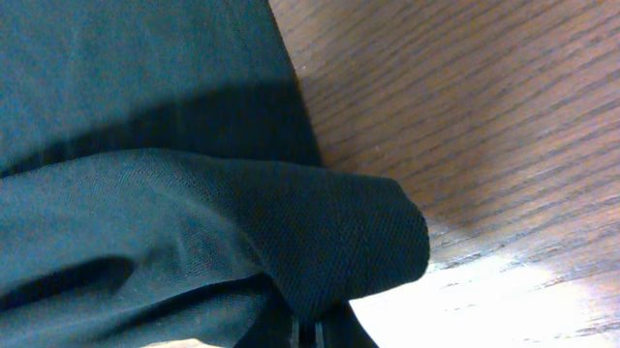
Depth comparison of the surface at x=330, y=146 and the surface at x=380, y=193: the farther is the surface at x=330, y=146.
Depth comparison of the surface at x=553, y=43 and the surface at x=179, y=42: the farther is the surface at x=179, y=42.
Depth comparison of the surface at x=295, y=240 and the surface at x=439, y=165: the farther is the surface at x=439, y=165.
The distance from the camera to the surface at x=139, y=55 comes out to 5.3in.
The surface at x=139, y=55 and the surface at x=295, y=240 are 4.3in apart.
